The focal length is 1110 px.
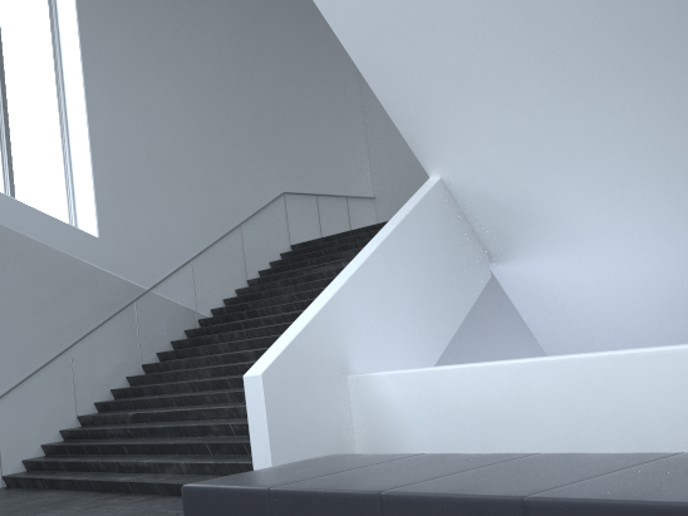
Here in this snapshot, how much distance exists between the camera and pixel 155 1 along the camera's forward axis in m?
20.6

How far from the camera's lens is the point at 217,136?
21544 millimetres

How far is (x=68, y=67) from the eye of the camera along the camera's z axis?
1909 cm

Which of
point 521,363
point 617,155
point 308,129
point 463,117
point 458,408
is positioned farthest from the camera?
point 308,129

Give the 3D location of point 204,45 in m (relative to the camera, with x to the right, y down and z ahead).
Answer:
(-2.74, -4.15, 21.59)

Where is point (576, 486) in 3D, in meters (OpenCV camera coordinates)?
(1.23, 1.20, 5.95)

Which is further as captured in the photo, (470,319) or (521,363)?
(470,319)

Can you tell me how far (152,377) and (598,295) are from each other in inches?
283

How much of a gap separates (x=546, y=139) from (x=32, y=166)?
901 cm

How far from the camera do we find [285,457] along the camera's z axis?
1149 cm

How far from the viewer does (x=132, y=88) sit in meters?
19.8

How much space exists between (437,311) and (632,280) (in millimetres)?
2881

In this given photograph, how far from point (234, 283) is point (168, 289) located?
1.78m

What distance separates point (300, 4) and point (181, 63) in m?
4.52

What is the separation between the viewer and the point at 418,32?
13.4 m

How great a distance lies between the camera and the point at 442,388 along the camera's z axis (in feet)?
38.5

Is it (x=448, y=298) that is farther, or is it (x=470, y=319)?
(x=470, y=319)

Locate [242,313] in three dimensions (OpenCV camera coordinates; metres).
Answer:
(-1.73, 0.94, 19.20)

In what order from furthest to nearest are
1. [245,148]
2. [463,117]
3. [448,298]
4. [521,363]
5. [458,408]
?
1. [245,148]
2. [448,298]
3. [463,117]
4. [458,408]
5. [521,363]

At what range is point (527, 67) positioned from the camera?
12747 mm

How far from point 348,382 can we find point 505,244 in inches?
208

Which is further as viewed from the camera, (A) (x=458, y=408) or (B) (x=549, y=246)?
(B) (x=549, y=246)

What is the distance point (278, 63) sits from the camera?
924 inches
